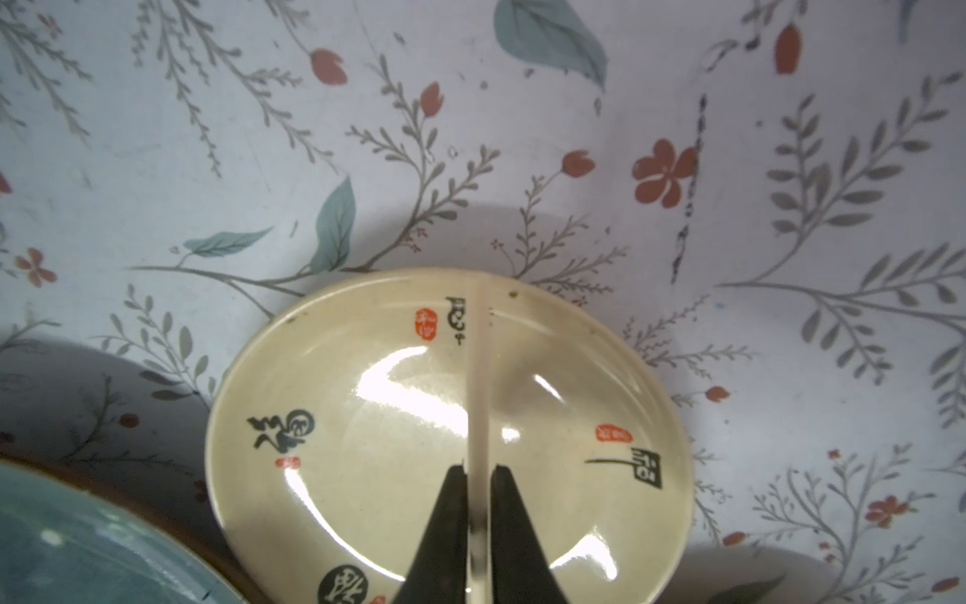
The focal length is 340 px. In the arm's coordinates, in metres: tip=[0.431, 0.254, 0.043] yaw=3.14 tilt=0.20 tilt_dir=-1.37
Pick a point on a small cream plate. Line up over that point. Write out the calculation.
Small cream plate: at (366, 471)
Where the gripper would land: (483, 438)
Offset right in the picture: about -0.042 m
Offset up in the picture: about -0.016 m
Picture right, in the arm's axes = (cos(yaw), sin(yaw)) = (cos(3.14), sin(3.14)) = (-1.000, 0.002)
Picture up, in the arm's axes = (-sin(yaw), cos(yaw)) = (-0.002, -1.000)
Move = offset right * picture right + offset up * picture up = -0.042 * (-1.000, 0.002) + (-0.016) * (-0.002, -1.000) = (0.042, 0.016) m
New position = tip + move = (0.431, 0.254) + (0.042, 0.016) = (0.473, 0.270) m
Distance to move = sqrt(0.042^2 + 0.016^2) = 0.045 m
Already lined up (within 0.02 m)? 0.045 >= 0.02, so no
